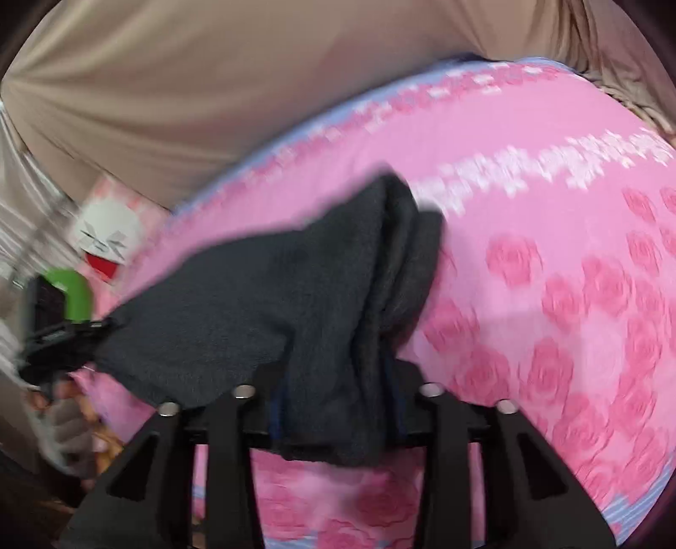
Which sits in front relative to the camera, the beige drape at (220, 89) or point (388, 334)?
point (388, 334)
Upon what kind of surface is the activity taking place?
It is taking place on a surface covered with a pink, rose-patterned cloth.
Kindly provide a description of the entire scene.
A dark grey cloth is stretched between a black gripper at the lower edge of the view and another black gripping device held by a gloved hand on the left. Beneath it lies a pink sheet printed with roses and white flowers, and beige fabric hangs behind it. A green object and a pale item with a red patch are visible at the left.
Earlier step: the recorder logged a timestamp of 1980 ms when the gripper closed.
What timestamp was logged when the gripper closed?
1980 ms
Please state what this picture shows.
The picture shows a dark grey piece of fabric being held by grippers above a floral-printed cloth.
